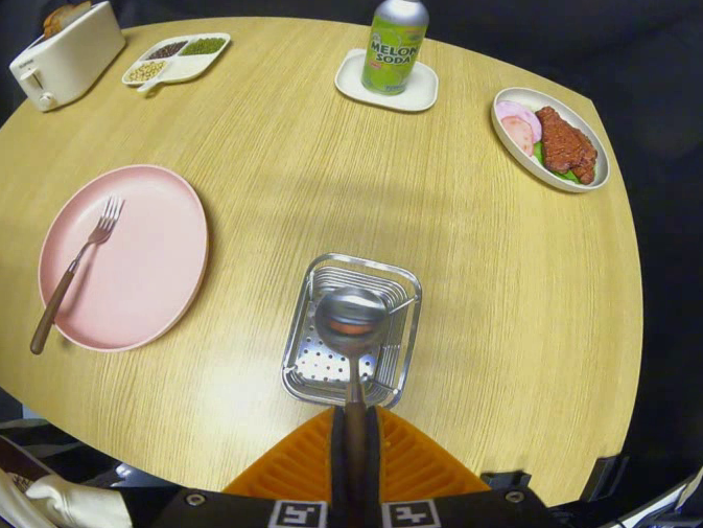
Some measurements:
From the viewpoint of this photo, the food plate at (549, 139) is 37.2 cm away.
From the viewpoint of this photo, the pink plate at (126, 258) is 28.6 cm away.
From the viewpoint of this photo, the coaster at (414, 97) is 39.6 cm away.
From the viewpoint of this photo, the worktop at (306, 185) is 33.8 cm away.
